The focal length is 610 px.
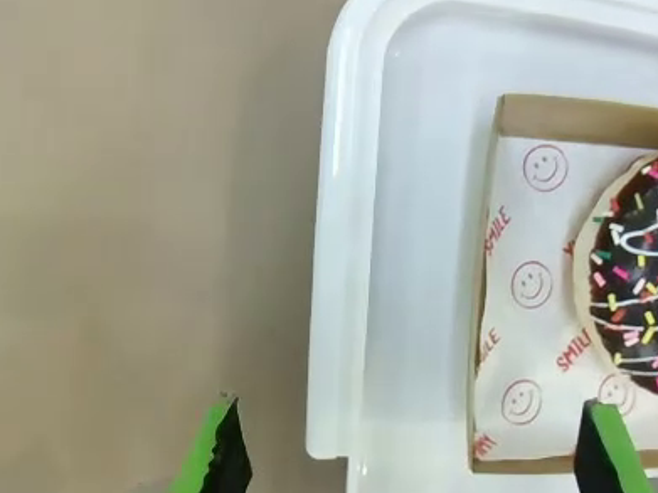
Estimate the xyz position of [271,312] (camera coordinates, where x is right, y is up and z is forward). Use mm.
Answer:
(-21, -24, 225)

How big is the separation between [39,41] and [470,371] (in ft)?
0.680

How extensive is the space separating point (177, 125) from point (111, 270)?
0.060 meters

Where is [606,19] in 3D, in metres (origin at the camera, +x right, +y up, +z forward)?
(0.097, 0.082, 0.190)

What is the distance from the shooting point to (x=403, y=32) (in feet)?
0.643

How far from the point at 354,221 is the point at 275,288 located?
0.152ft

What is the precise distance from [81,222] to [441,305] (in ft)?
0.456

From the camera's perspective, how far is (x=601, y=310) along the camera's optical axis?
19.0 cm

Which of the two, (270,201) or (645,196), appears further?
(270,201)

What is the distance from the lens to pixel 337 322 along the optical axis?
198mm

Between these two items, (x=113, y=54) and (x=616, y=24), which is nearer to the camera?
(x=616, y=24)

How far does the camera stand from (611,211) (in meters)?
0.190

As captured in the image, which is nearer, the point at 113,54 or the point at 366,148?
the point at 366,148

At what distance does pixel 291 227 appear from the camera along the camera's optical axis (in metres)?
0.222

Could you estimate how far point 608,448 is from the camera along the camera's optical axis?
0.350 feet

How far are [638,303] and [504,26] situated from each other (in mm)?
107

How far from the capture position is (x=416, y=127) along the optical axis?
0.690 feet

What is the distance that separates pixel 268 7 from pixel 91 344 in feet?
0.473

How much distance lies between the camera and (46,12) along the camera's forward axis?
0.213m

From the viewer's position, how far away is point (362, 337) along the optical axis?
0.201 meters

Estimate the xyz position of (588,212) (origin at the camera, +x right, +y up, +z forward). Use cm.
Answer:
(9.7, 1.3, 21.5)
